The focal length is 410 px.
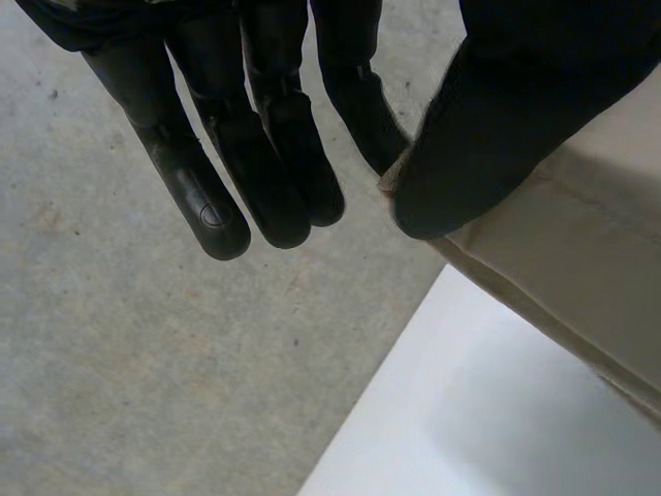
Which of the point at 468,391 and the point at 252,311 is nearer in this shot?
the point at 468,391

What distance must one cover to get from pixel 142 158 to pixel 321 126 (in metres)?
0.214

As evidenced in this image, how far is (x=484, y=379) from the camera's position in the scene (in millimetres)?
316

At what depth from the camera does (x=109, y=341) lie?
1.476 ft

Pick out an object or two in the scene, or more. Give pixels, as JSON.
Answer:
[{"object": "shorts", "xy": [579, 259]}]

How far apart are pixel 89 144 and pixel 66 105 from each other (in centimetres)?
5.0

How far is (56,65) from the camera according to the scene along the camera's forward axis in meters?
0.458

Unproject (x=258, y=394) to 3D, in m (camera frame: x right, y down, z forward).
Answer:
(-0.084, 0.165, 0.468)

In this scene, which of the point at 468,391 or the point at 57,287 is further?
the point at 57,287

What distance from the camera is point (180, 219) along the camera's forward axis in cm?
46.7

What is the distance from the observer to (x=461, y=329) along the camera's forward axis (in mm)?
388

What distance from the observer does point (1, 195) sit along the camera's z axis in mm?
443

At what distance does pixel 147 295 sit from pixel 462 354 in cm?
34.2

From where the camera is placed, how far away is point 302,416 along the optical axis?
474mm

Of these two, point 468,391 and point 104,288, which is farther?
point 104,288

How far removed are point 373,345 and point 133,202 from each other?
326mm

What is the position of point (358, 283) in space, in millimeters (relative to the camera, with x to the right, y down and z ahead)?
(33, 39, 492)

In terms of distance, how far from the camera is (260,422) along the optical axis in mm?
467
